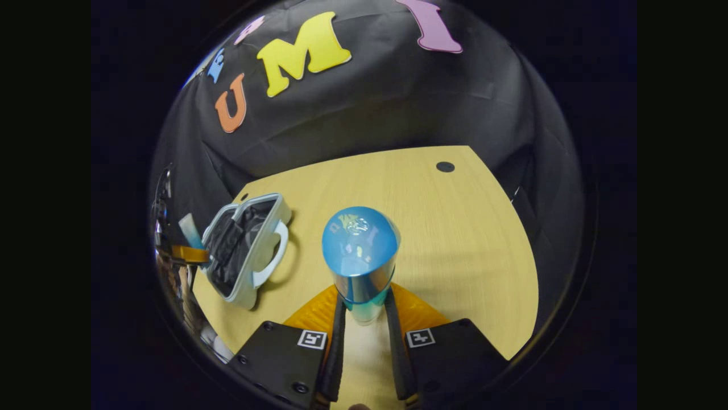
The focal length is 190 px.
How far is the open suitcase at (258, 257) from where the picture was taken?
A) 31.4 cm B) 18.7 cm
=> A
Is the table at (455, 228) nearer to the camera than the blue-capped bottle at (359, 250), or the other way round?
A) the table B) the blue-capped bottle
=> B
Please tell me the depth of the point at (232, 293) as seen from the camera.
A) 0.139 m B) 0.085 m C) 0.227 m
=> C
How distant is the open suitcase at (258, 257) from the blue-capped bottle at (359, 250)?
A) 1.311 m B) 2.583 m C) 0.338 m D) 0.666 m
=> C
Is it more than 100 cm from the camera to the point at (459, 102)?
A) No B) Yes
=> A
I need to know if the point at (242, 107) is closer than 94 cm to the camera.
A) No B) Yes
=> B
